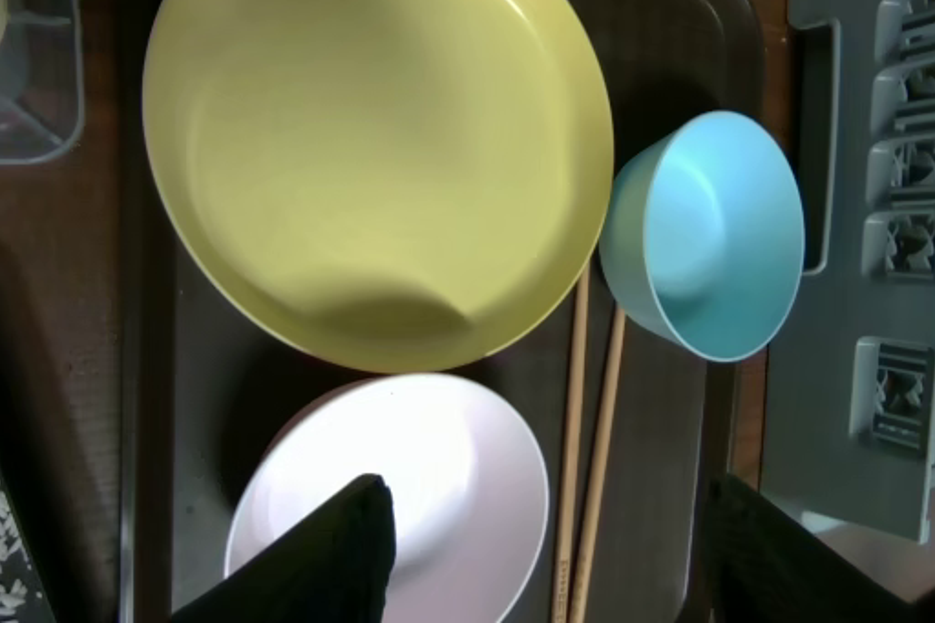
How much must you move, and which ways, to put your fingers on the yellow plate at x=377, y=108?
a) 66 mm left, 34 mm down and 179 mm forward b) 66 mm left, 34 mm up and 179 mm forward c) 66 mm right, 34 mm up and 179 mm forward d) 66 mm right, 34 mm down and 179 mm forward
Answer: b) 66 mm left, 34 mm up and 179 mm forward
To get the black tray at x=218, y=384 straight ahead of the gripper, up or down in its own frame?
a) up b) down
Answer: b) down
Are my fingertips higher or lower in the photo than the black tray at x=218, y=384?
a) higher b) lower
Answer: b) lower
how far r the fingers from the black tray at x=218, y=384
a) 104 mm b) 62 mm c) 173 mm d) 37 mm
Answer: c) 173 mm
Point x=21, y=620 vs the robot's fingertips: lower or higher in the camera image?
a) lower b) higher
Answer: a) lower
